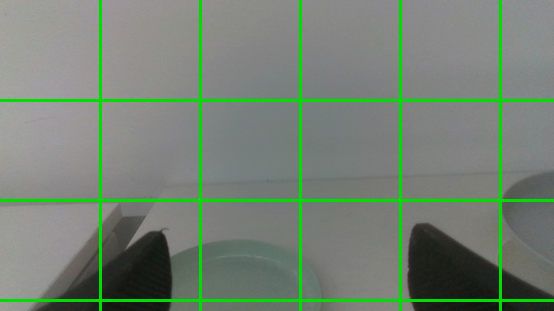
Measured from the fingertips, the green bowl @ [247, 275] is 323 mm away.
